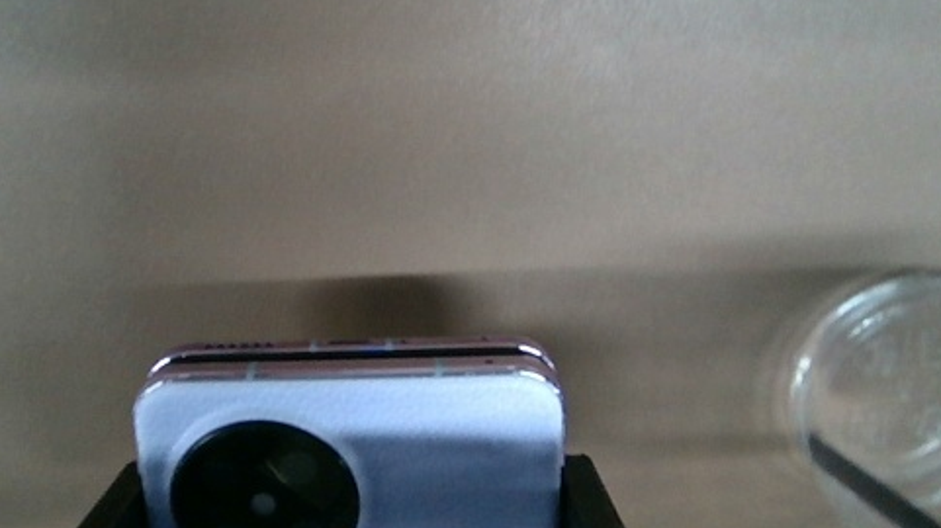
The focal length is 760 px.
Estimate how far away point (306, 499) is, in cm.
12.2
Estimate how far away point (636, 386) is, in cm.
17.4
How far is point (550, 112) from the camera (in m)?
0.154
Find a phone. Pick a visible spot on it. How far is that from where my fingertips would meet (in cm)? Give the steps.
Where the fingertips would meet: pixel (359, 480), depth ≈ 16.4 cm
Phone: pixel (355, 495), depth ≈ 12.2 cm
Forward = object depth − fingertip depth = 12.2 − 16.4 = -4.2 cm
Right of the fingertips ≈ 0.2 cm
Down from the fingertips ≈ -1.3 cm
Total distance = √(forward² + right² + down²) = √((-4.2)² + 0.2² + (-1.3)²) = 4.4 cm
